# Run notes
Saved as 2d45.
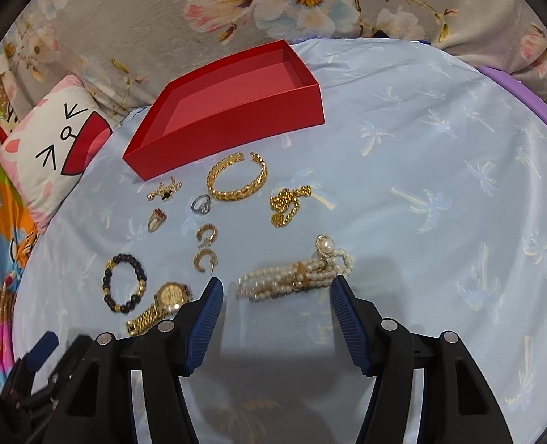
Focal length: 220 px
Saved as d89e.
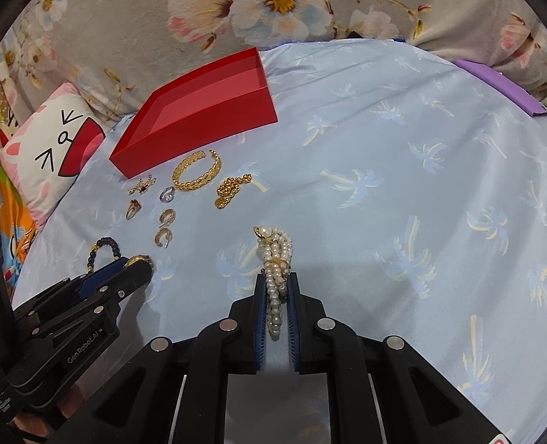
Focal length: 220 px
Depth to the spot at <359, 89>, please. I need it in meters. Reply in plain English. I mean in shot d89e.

The estimated depth of the spot at <359, 89> from the camera is 0.260m.

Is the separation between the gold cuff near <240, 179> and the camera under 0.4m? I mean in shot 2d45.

yes

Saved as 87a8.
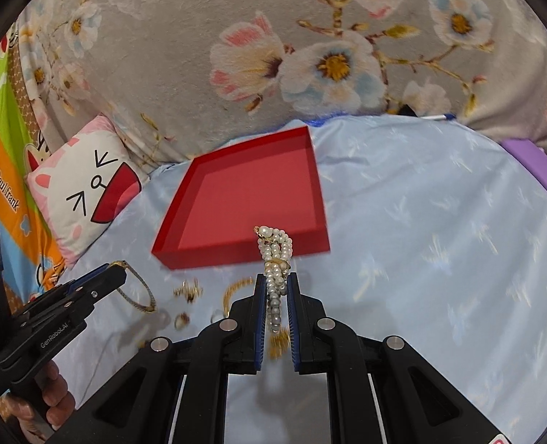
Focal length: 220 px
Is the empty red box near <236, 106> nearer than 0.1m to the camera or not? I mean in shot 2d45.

no

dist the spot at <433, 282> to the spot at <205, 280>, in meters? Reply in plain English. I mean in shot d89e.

The direct distance between the spot at <433, 282> and the spot at <205, 280> works out to 0.145m.

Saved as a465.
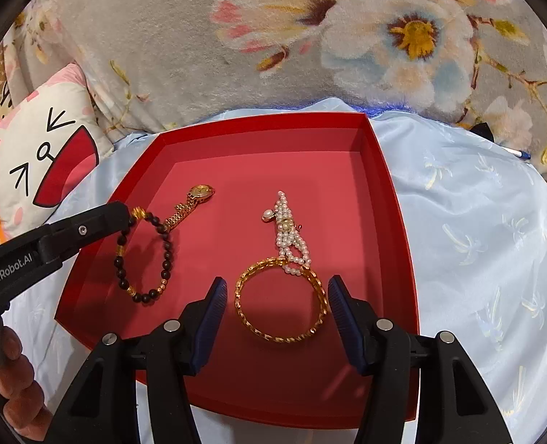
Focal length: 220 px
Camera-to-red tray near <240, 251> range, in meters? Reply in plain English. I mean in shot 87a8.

The camera sees the red tray near <240, 251> at a depth of 0.260m.

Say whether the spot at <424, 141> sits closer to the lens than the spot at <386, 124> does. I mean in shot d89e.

yes

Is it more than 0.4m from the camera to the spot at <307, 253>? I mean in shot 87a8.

no

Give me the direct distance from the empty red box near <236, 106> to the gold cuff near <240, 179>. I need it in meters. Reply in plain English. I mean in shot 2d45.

The straight-line distance between the empty red box near <236, 106> and the gold cuff near <240, 179> is 0.073m.

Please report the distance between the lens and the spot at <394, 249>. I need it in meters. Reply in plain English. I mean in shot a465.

The z-distance from the camera to the spot at <394, 249> is 0.119m.

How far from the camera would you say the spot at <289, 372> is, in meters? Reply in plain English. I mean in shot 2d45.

The spot at <289, 372> lies at roughly 0.099m from the camera.

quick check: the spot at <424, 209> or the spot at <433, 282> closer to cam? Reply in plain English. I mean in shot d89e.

Of the spot at <424, 209> and the spot at <433, 282>, the one in front from the camera's view is the spot at <433, 282>.

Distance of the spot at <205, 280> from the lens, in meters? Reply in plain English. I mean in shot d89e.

From where the picture was taken, the spot at <205, 280> is about 0.145m away.

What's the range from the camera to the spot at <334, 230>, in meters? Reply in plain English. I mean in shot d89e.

The scene depth at the spot at <334, 230> is 0.142m.

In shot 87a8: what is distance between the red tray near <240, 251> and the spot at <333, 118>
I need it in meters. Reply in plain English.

The distance from the red tray near <240, 251> to the spot at <333, 118> is 0.354m.

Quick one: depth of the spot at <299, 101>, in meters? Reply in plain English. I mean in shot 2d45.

The z-distance from the camera to the spot at <299, 101> is 0.195m.

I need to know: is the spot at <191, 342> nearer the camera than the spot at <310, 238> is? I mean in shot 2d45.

yes

